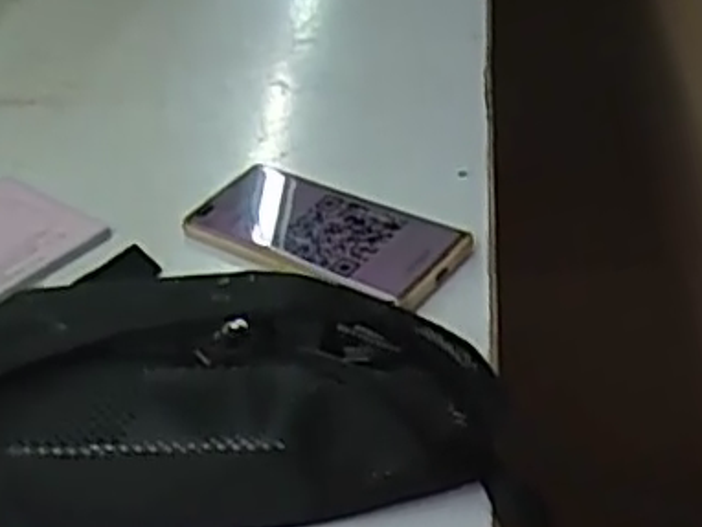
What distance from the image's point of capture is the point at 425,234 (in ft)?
1.977

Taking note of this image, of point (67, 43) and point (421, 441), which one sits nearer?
point (421, 441)

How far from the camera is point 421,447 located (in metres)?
0.433

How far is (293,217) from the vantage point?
0.634 meters

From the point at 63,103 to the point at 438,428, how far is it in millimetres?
495

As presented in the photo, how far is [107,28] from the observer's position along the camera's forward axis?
3.214 feet

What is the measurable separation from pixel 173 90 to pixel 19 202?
0.182 m

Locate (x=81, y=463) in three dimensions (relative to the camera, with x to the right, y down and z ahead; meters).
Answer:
(-0.111, 0.082, 0.434)

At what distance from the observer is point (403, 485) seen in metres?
0.446

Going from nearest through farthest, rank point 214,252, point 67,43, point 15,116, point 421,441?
point 421,441 → point 214,252 → point 15,116 → point 67,43

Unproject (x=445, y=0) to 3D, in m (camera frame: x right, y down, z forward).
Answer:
(0.103, -0.286, 1.144)

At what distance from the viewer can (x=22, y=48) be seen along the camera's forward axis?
993mm

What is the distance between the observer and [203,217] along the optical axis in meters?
0.634

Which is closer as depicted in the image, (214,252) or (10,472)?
(10,472)

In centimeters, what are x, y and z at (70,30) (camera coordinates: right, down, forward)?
(-26.7, -22.2, 99.6)

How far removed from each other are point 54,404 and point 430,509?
6.67 inches

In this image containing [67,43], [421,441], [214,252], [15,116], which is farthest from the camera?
[67,43]

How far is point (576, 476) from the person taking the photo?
76.48 inches

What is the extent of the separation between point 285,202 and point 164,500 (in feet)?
0.808

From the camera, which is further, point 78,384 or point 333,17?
point 333,17

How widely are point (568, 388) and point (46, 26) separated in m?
1.279

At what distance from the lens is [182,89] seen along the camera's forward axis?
2.671 ft

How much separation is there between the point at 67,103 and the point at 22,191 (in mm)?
148
